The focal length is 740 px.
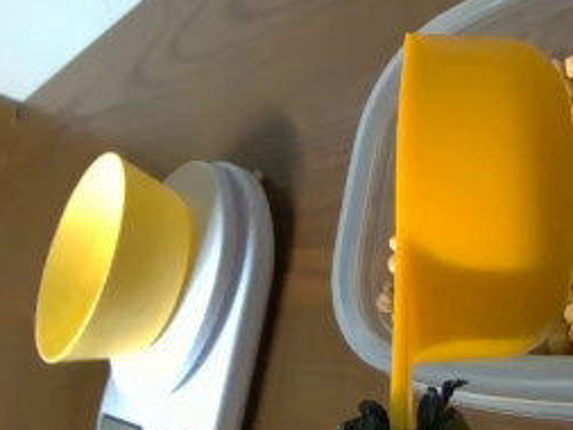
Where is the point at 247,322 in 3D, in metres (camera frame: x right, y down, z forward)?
(-0.018, 0.055, 0.384)

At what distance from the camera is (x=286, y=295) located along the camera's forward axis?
15.47 inches

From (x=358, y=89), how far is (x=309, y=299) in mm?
116

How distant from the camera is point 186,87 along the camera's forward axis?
0.620 m

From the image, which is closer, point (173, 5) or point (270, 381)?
point (270, 381)

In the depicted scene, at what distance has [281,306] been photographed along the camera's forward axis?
1.292 ft

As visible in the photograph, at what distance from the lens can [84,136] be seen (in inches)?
32.74

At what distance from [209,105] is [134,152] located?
0.138 metres

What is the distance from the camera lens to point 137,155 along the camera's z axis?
0.669m

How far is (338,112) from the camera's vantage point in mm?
407

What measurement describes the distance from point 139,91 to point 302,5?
277 millimetres

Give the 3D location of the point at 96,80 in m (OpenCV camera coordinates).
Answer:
(-0.212, -0.153, 0.870)

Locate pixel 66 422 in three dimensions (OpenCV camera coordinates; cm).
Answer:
(-16.9, 16.3, 60.3)

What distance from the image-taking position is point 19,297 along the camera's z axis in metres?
0.837

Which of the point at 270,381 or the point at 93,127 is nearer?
the point at 270,381

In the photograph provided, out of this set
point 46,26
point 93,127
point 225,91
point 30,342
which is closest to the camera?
point 225,91

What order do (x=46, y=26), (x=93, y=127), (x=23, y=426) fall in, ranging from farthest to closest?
(x=46, y=26), (x=93, y=127), (x=23, y=426)

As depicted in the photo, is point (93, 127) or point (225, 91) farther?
point (93, 127)

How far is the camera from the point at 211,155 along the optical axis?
0.532m

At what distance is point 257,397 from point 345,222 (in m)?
0.175

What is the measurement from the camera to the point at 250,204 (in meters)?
0.409

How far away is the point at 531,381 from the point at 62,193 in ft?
2.411

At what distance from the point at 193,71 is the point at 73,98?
35.6cm
